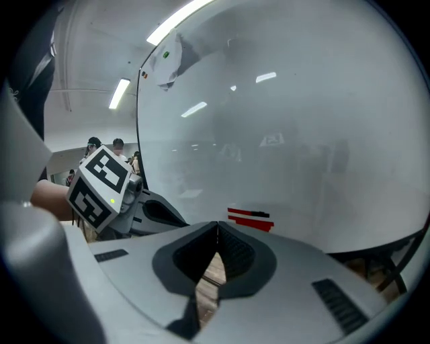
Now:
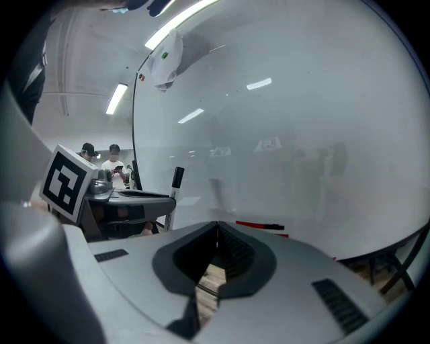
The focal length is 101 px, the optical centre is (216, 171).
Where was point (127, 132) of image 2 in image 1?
[131, 125]
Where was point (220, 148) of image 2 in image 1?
[222, 142]
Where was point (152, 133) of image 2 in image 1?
[156, 127]
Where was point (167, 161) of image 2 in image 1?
[170, 155]
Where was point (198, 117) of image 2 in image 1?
[201, 112]
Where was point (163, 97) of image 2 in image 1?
[166, 94]
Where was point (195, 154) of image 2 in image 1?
[198, 147]
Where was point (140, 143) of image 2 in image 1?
[144, 137]
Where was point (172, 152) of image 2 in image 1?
[175, 146]
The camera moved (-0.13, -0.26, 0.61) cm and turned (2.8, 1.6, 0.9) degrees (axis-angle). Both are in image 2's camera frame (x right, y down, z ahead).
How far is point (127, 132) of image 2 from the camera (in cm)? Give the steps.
Match in image 1: (131, 125)
Lens distortion: too large to triangulate
Depth: about 321.5 cm
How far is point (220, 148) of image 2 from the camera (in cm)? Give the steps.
Match in image 1: (222, 142)
Lens distortion: small
Without the rotation = (222, 142) rotated by (-2.8, -1.6, -0.9) degrees = (219, 147)
Shift in x = 219 - 220 = -1 px, too small to triangulate
Depth: about 18.7 cm
